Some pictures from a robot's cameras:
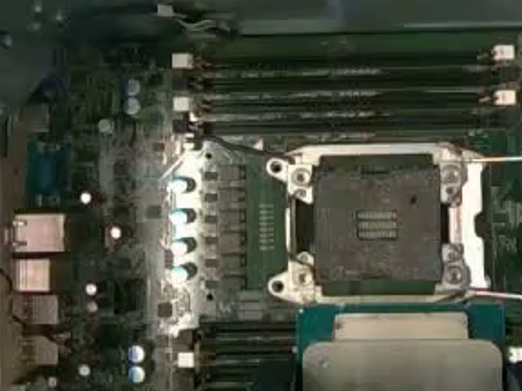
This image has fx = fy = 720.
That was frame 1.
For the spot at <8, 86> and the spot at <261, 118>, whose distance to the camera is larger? the spot at <261, 118>
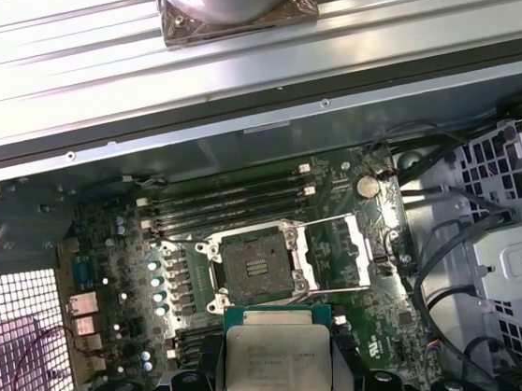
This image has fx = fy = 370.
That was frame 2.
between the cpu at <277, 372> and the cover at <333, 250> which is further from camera the cover
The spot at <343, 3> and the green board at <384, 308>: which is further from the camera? the spot at <343, 3>
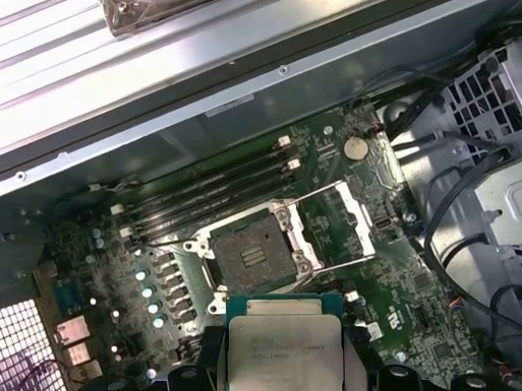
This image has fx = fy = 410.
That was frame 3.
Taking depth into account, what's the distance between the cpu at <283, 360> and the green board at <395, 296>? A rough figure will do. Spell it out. twenty-one centimetres
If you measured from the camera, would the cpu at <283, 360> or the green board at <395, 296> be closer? the cpu
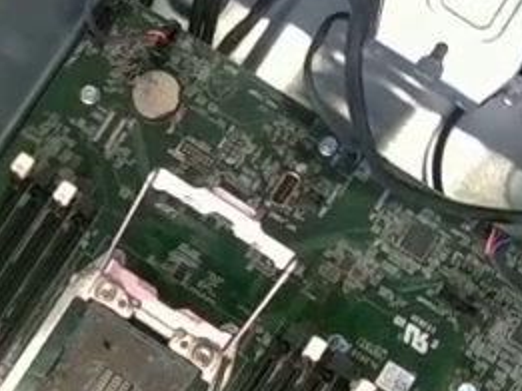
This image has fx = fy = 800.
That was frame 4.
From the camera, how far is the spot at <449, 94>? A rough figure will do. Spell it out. twenty-six centimetres
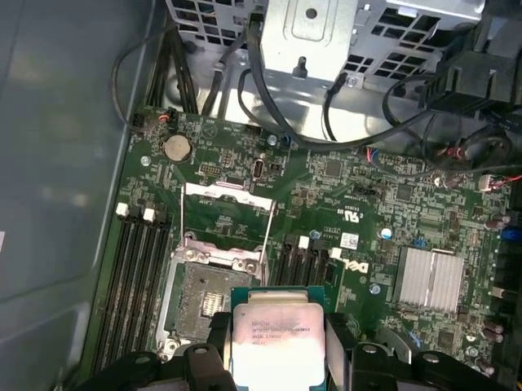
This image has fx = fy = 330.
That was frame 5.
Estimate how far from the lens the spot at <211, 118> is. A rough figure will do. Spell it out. twenty-six centimetres
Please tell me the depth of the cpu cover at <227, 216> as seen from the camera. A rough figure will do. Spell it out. twenty-five centimetres
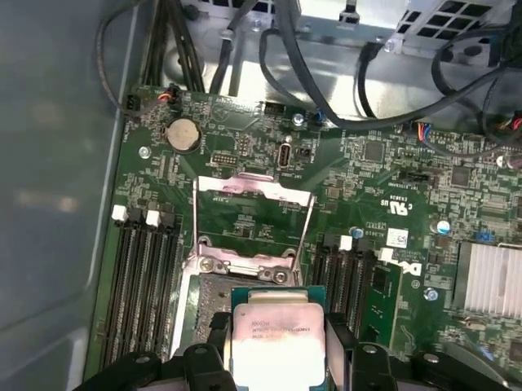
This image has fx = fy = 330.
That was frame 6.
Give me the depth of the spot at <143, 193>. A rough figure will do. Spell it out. twenty-one centimetres
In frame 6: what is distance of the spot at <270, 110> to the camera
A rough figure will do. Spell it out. twenty-one centimetres
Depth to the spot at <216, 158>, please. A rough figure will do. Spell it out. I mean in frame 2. twenty-nine centimetres
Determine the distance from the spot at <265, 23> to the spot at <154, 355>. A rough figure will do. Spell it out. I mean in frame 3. thirty-one centimetres
